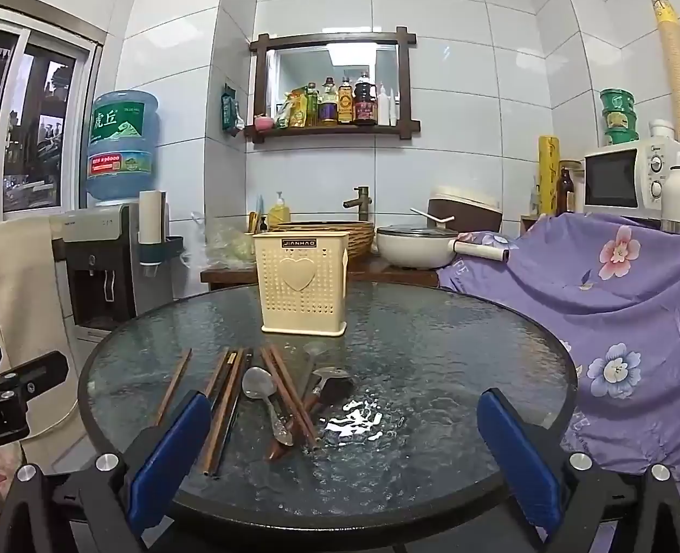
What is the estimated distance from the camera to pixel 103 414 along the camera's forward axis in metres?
0.27

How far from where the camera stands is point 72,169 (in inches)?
36.78

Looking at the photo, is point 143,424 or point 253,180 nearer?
point 143,424

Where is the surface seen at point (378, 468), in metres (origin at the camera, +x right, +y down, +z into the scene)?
(0.030, 0.151, 0.230)

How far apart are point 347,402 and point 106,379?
31.4 cm

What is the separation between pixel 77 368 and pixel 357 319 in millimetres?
1132

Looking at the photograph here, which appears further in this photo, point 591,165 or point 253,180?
point 253,180

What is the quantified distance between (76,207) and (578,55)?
2.17 m

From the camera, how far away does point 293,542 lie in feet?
0.53

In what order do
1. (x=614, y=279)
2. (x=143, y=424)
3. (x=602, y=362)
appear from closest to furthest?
1. (x=143, y=424)
2. (x=602, y=362)
3. (x=614, y=279)

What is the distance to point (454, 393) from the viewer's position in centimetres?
33.8

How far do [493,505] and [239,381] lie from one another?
295 millimetres

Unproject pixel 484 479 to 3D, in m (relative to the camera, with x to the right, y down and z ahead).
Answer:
(0.111, 0.153, 0.202)

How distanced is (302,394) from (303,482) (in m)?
0.13

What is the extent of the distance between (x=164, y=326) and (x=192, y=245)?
0.67 m

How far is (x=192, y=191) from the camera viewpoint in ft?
3.63

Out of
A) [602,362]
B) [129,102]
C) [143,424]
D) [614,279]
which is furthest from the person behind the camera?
[129,102]

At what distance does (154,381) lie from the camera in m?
0.35

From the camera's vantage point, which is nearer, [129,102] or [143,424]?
[143,424]

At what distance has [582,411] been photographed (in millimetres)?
542

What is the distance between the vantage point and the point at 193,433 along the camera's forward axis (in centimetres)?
9.1

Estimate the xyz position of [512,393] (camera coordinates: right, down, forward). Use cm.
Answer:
(19.7, 13.1, 32.8)

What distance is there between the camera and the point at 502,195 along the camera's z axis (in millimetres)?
1396
